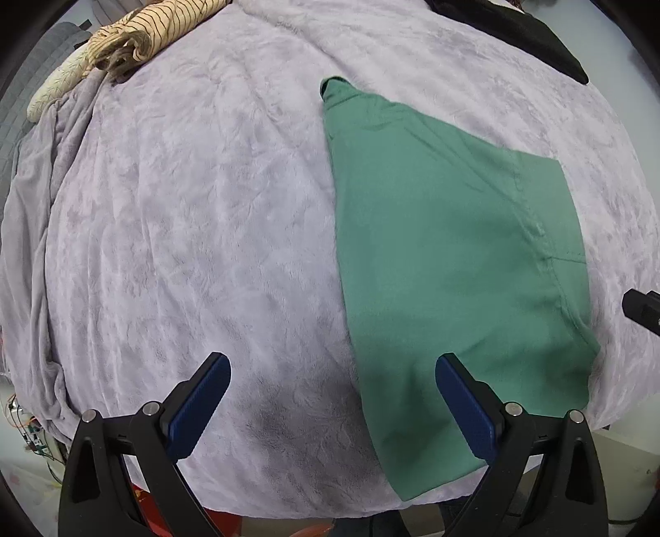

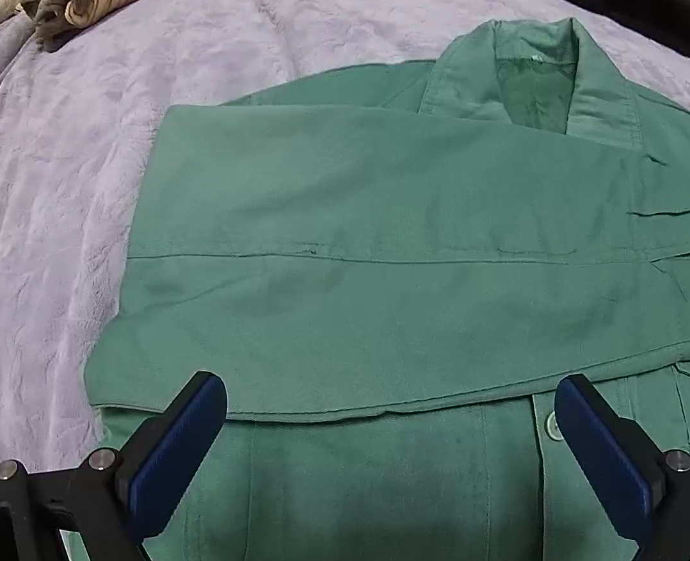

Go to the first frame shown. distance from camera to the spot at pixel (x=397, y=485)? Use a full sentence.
Seen from the camera, the spot at pixel (x=397, y=485) lies at a depth of 14.3 cm.
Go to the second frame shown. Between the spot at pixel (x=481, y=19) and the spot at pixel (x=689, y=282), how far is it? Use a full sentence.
The spot at pixel (x=689, y=282) and the spot at pixel (x=481, y=19) sit about 34.6 cm from each other.
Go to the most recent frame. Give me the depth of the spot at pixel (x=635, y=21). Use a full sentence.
The spot at pixel (x=635, y=21) lies at roughly 35.5 cm from the camera.
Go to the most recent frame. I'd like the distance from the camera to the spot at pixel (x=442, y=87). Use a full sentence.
The spot at pixel (x=442, y=87) appears at a camera distance of 29.1 cm.
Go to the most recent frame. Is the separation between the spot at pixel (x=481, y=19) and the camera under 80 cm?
yes
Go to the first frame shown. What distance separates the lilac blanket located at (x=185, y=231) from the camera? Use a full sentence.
The distance from the camera to the lilac blanket located at (x=185, y=231) is 23.1 cm.
